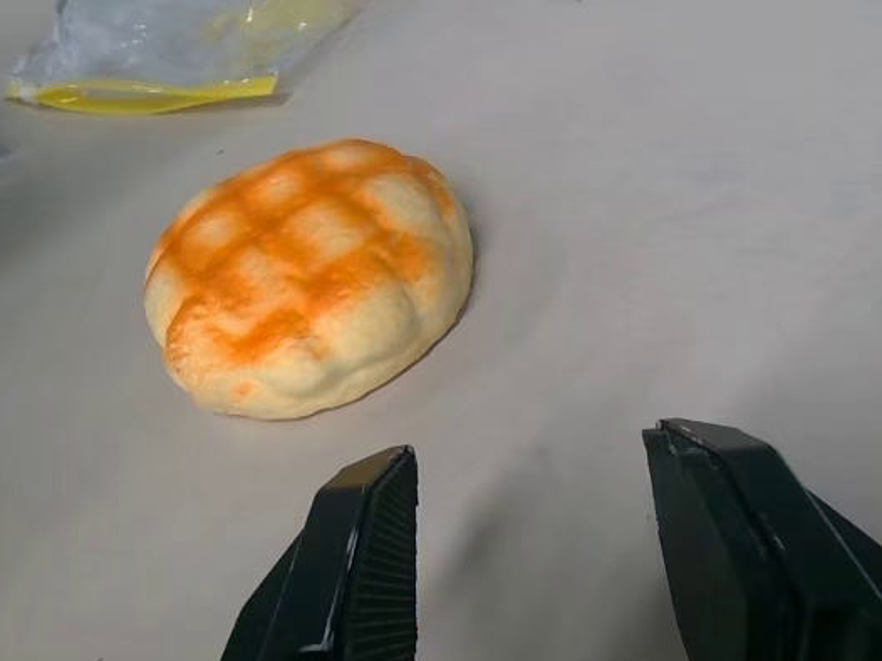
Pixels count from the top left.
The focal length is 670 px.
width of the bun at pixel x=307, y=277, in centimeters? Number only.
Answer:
8.9
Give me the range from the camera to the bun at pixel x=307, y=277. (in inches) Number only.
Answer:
6.4
